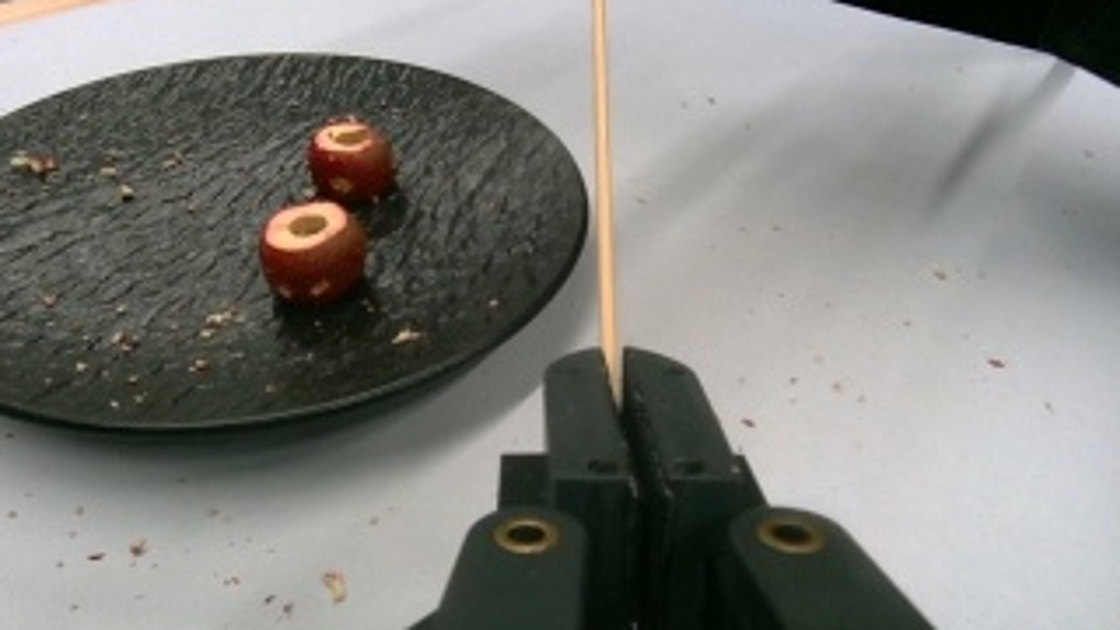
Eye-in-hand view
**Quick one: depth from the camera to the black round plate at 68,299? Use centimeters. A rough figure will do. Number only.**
21

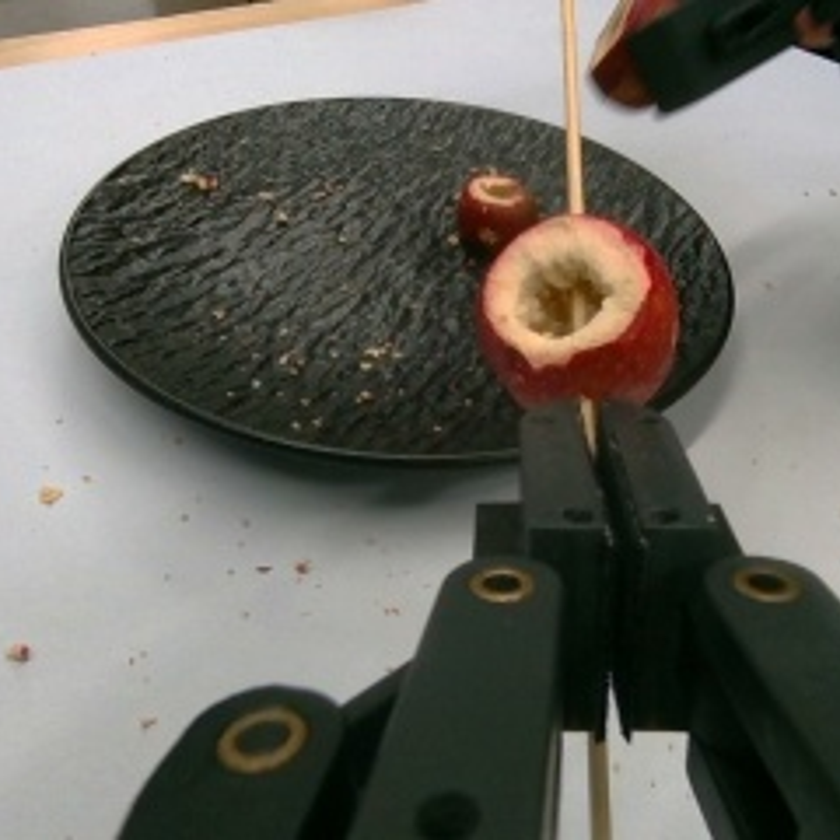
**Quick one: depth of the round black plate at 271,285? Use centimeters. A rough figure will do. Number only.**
24

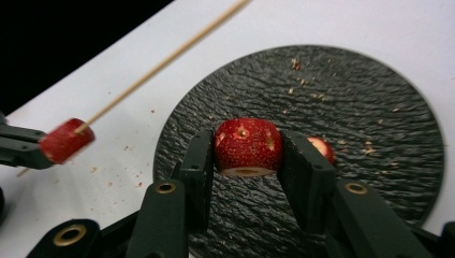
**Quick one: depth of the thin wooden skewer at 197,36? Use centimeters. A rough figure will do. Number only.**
34

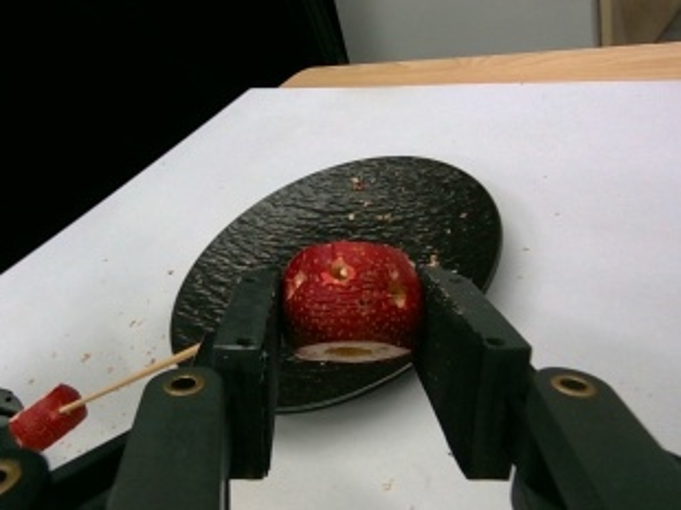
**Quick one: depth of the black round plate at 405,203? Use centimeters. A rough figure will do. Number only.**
31

